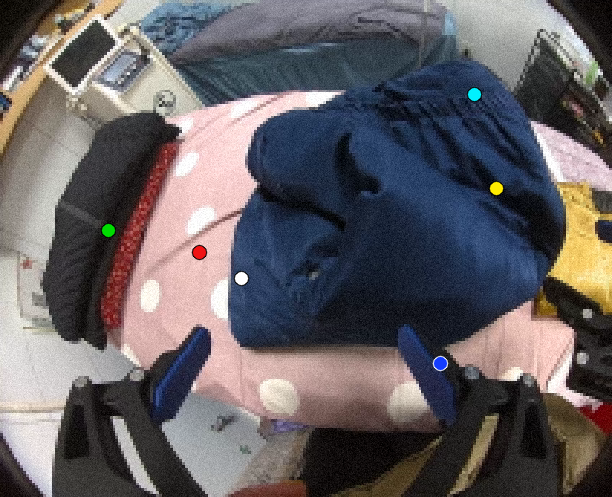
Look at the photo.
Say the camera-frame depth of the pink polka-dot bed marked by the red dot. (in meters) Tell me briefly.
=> Maybe 0.398 m.
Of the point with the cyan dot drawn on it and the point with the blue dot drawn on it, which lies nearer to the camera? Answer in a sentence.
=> It looks like the point with the blue dot drawn on it is nearer.
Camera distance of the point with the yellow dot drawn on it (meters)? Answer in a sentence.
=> I'd say 0.236 m.
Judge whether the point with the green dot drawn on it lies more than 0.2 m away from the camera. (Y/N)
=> Y
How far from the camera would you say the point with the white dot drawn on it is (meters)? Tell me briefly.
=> Estimated at 0.283 m.
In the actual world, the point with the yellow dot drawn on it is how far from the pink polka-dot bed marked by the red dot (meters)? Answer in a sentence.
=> I get 0.499 m.
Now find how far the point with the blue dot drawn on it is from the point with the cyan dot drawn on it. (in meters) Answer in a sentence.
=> It comes to 0.407 m.
